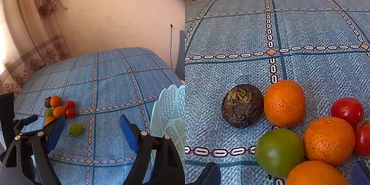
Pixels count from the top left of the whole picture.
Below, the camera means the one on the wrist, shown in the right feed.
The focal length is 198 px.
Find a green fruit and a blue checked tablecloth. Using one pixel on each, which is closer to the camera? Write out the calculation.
Green fruit: at (280, 153), depth ≈ 12.9 cm
Blue checked tablecloth: at (320, 28), depth ≈ 27.2 cm
Depths: 12.9 < 27.2
Closer to the camera: green fruit
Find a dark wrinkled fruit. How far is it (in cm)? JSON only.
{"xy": [242, 105], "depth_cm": 16.0}
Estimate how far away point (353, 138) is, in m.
0.136
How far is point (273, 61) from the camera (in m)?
0.227
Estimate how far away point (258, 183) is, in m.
0.141
